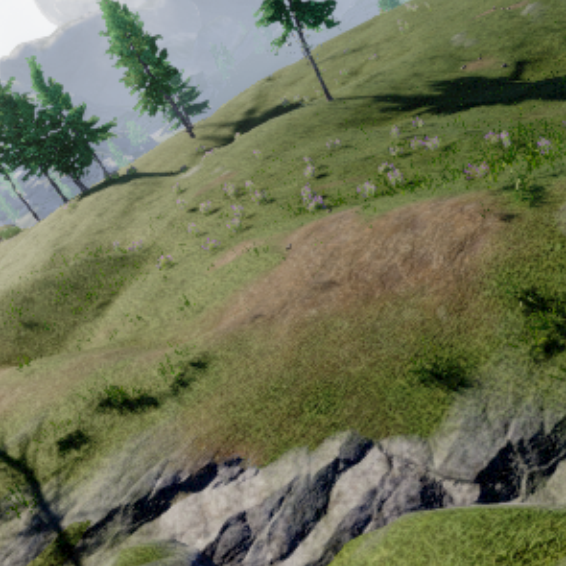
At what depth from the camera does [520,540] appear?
7969 millimetres

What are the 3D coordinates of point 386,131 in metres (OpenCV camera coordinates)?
(5.03, -7.41, 28.66)

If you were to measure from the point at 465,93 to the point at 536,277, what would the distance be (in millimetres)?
21493

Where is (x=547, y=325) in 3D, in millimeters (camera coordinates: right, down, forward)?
(4914, 682, 11614)

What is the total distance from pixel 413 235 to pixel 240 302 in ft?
17.6

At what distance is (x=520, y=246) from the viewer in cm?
1280

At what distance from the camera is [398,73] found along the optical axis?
3659 cm

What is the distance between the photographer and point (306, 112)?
117 ft

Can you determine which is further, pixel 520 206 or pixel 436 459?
pixel 520 206

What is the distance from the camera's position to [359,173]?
24483mm

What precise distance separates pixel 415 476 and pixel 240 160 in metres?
24.5

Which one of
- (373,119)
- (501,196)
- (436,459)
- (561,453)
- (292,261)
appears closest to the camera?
(561,453)

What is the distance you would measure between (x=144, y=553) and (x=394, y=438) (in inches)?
176

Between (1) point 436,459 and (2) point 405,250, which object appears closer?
(1) point 436,459

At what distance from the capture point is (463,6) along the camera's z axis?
41929 mm

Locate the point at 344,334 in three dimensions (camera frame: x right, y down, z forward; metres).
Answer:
(1.37, 1.00, 13.92)

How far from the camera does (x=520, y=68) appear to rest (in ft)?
103

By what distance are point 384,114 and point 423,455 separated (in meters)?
24.6

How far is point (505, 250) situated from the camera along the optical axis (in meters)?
12.9

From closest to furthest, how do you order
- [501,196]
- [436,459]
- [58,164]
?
1. [436,459]
2. [501,196]
3. [58,164]

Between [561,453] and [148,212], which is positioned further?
[148,212]

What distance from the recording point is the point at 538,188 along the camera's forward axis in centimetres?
1396

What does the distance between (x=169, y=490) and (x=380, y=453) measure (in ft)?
13.3
